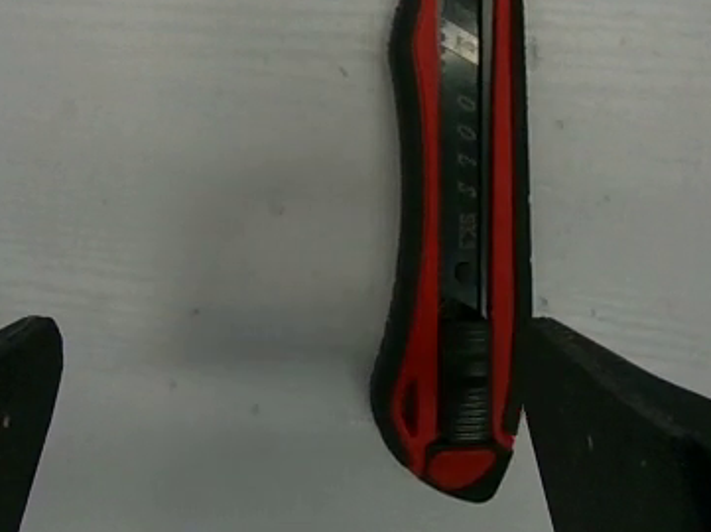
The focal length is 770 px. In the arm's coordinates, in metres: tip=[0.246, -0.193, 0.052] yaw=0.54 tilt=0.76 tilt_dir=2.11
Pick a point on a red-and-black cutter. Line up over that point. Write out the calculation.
Red-and-black cutter: pixel (444, 391)
Spot straight below the gripper: (295, 283)
Offset right in the picture ≈ 0.037 m
Offset up in the picture ≈ -0.026 m
Picture right, in the arm's axes = (cos(yaw), sin(yaw)) = (cos(0.54), sin(0.54)) = (0.858, 0.514)
Picture up, in the arm's axes = (-sin(yaw), cos(yaw)) = (-0.514, 0.858)
Move = offset right · picture right + offset up · picture up = 0.037 · (0.858, 0.514) + (-0.026) · (-0.514, 0.858) = (0.045, -0.003) m
New position = tip + move = (0.246, -0.193) + (0.045, -0.003) = (0.291, -0.196) m
Distance to move = √(0.045² + (-0.003)²) = 0.045 m
Lined up before moving (within 0.02 m)? 0.045 ≥ 0.02, so no
